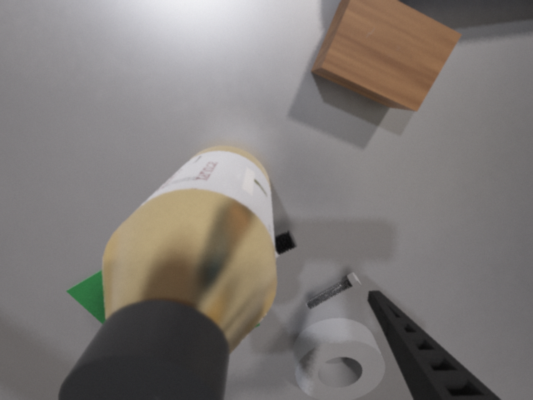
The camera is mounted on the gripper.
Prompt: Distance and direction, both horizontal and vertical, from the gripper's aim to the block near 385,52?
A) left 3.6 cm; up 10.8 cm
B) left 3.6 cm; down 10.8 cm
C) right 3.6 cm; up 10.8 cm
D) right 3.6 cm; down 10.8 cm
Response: C

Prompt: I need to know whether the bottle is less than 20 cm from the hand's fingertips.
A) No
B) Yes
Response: B

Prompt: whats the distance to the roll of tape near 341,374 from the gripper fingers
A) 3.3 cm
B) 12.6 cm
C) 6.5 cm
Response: B

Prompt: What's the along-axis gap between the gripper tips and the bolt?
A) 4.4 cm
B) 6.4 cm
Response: A

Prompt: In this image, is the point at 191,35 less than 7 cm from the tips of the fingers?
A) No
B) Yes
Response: A

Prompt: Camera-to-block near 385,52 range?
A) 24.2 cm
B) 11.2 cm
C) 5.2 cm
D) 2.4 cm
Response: B

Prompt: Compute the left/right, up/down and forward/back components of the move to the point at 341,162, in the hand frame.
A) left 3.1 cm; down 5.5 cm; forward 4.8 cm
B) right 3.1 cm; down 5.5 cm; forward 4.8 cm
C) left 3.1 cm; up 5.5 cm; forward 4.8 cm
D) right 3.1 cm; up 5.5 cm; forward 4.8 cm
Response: D

